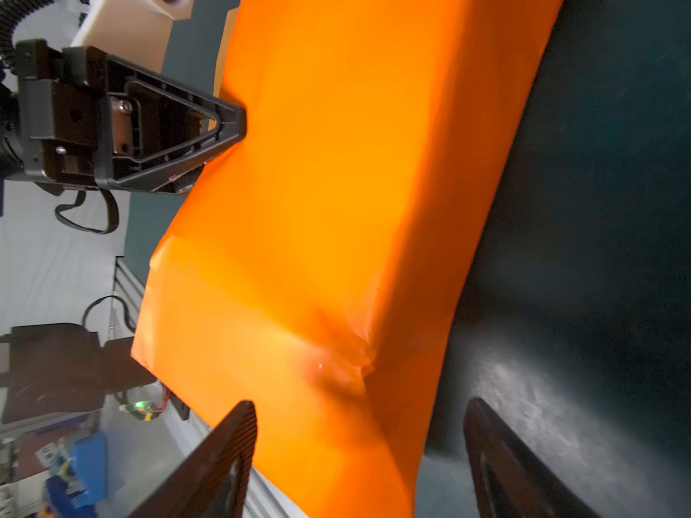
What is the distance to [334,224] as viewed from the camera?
116mm

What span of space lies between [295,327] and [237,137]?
0.333 feet

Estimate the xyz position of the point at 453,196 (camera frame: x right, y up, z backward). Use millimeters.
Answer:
(44, 24, -114)

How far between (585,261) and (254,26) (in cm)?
19.6

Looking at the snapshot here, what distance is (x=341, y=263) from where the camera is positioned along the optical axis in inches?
4.44

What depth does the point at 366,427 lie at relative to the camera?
111mm

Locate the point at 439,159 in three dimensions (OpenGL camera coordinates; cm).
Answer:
(3.4, 3.3, -10.0)

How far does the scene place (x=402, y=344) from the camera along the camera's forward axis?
0.119m

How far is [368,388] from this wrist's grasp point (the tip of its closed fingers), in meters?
0.014

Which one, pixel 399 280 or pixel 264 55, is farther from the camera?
pixel 264 55

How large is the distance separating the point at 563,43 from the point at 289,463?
0.698ft

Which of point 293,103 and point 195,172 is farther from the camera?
point 195,172

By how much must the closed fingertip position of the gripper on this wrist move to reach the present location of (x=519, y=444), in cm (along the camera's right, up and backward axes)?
(4.1, 0.5, 2.4)

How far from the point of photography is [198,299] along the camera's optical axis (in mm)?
148

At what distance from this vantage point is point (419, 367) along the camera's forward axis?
135 millimetres

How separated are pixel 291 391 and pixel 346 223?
68mm

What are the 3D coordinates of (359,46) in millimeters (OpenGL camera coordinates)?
(6, 80, -113)

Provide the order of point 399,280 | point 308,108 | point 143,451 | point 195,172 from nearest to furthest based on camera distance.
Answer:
point 399,280, point 308,108, point 195,172, point 143,451

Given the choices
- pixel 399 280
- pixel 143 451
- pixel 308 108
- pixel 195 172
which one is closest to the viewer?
pixel 399 280

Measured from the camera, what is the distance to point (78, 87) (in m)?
0.152

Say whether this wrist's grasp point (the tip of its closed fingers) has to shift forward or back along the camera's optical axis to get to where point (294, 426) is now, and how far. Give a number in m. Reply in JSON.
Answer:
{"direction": "forward", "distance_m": 0.026}

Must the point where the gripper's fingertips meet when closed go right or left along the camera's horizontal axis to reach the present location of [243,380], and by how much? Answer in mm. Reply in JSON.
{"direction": "left", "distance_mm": 48}

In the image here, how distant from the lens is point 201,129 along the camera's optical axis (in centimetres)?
17.8

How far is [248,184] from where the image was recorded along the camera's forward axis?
0.486 ft

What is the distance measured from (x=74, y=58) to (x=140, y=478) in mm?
589

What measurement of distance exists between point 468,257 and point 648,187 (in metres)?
0.071

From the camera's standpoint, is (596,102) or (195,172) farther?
(195,172)
